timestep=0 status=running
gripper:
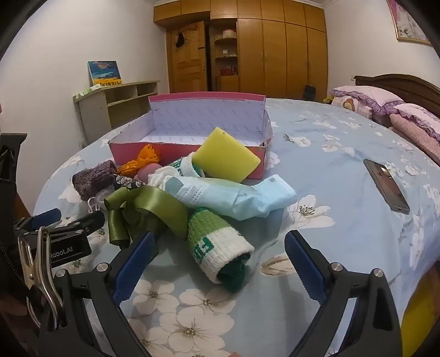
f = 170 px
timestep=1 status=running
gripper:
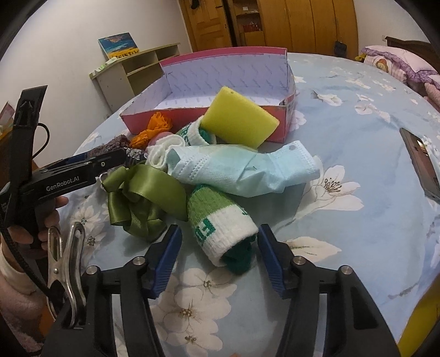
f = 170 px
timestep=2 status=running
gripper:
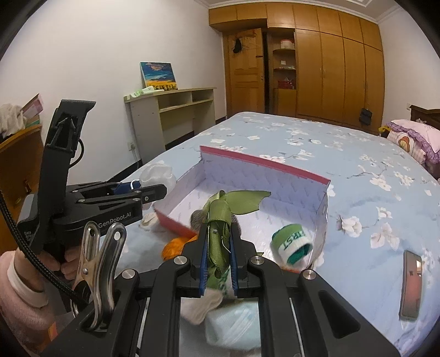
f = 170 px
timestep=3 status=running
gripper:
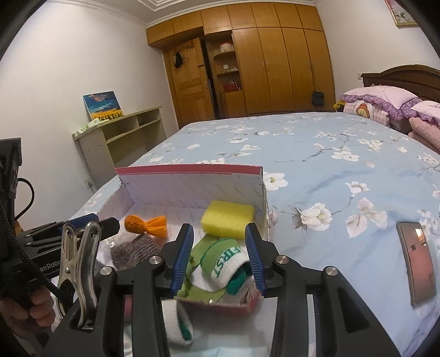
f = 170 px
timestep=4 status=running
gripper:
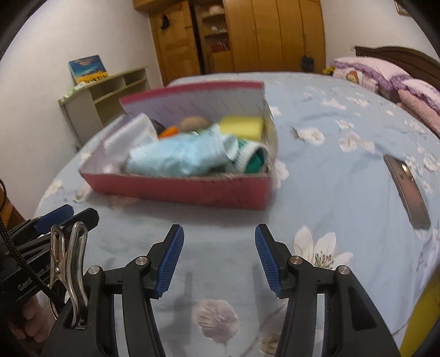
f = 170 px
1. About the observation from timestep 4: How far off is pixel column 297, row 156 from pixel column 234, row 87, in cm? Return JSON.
{"value_cm": 13.9}
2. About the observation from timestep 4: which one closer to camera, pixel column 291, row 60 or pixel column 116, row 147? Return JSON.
{"value": "pixel column 116, row 147"}
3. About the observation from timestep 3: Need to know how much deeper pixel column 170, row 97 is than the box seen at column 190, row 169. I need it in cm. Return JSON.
{"value_cm": 276.2}
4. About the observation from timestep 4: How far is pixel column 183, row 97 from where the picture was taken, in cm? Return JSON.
{"value_cm": 25.4}
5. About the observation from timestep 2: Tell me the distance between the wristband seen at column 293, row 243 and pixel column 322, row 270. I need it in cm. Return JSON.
{"value_cm": 7.7}
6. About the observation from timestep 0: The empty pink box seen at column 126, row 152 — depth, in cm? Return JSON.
{"value_cm": 25.9}
